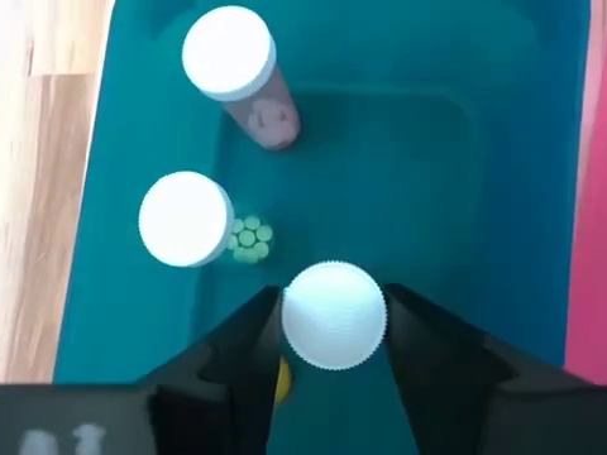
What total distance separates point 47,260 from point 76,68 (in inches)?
3.77

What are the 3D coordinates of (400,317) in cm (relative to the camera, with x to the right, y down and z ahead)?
(2.1, 2.0, 9.1)

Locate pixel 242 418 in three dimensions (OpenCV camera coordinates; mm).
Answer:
(-10, 30, 64)

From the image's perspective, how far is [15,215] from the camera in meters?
0.196

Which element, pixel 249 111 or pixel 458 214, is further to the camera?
pixel 458 214

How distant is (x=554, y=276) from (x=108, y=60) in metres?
0.134

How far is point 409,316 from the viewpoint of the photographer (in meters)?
0.086

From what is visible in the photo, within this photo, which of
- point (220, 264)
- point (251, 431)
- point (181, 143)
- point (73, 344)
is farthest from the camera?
point (220, 264)

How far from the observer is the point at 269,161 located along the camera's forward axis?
177 mm

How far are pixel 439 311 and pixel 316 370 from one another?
9.0 centimetres

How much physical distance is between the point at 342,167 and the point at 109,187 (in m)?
0.091

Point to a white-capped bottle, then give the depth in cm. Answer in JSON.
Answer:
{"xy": [334, 314], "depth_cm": 10.1}

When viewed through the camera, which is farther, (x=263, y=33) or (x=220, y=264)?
(x=220, y=264)

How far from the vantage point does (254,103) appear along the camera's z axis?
0.126 metres

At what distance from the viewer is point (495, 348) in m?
0.069

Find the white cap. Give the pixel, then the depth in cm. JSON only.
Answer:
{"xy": [334, 285], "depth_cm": 10.1}

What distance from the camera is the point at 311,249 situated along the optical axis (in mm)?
170

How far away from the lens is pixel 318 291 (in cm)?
10.2

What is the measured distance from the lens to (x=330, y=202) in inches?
6.74
